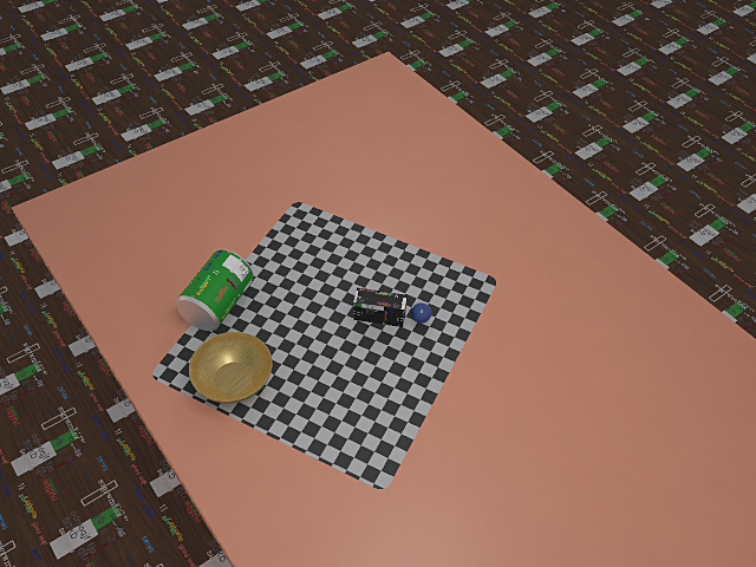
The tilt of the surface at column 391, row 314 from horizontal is 90 deg.
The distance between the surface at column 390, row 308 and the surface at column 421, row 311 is 0.049 m.
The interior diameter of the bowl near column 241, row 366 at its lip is 0.112 m.
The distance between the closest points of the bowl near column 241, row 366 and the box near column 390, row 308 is 0.146 m.
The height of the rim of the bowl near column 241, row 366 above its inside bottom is 0.032 m.
